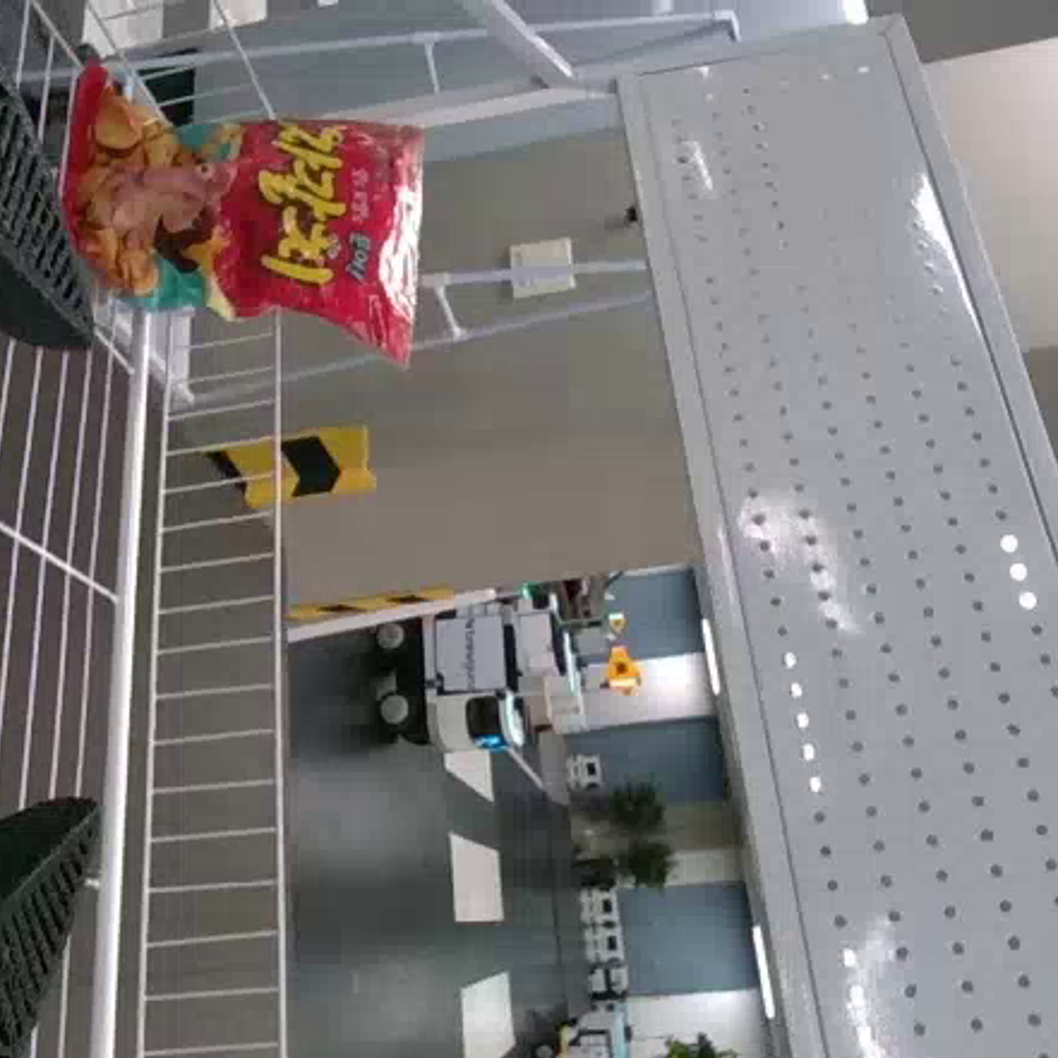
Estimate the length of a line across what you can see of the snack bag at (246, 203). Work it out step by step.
Real size ≈ 12.0 cm
Opposite edges: (224, 316), (262, 123)
Size in pixels = √((262 - 224)² + (316 - 123)²) = 197 px
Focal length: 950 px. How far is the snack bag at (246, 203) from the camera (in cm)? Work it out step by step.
Depth = focal length × real size / size in pixels = 950 × 12.0 / 197 = 57.9 cm
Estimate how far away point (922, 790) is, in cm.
46.0
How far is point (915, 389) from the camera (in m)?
0.53
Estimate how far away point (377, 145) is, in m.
0.61
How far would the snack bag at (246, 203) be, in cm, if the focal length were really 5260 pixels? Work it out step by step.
Depth = focal length × real size / size in pixels = 5260 × 12.0 / 197 = 320.4 cm
